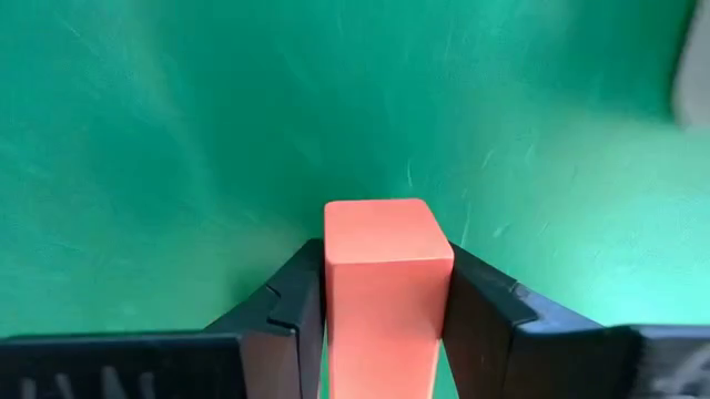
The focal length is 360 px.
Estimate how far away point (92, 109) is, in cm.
10.0
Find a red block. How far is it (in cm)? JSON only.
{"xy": [388, 248], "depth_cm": 8.3}
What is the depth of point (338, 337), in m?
0.087
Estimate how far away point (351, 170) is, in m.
0.122
